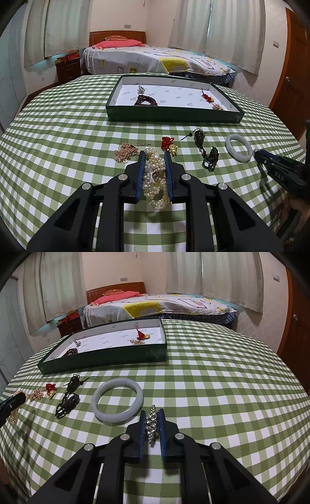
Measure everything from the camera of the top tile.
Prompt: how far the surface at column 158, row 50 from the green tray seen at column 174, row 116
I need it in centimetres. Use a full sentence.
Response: The actual distance between the surface at column 158, row 50 and the green tray seen at column 174, row 116 is close to 115.5 cm.

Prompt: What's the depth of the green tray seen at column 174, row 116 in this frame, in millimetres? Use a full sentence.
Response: Seen from the camera, the green tray seen at column 174, row 116 lies at a depth of 233 mm.

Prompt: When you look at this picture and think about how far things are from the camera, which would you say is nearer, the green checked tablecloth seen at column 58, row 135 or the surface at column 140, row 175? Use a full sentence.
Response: In the depth comparison of the green checked tablecloth seen at column 58, row 135 and the surface at column 140, row 175, the closer one is the surface at column 140, row 175.

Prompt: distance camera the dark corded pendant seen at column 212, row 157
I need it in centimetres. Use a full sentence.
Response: The estimated depth of the dark corded pendant seen at column 212, row 157 from the camera is 16.8 cm.

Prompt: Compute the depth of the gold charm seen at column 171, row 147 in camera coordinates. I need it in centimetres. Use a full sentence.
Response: The depth of the gold charm seen at column 171, row 147 is 18.3 cm.

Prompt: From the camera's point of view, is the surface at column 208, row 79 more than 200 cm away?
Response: No

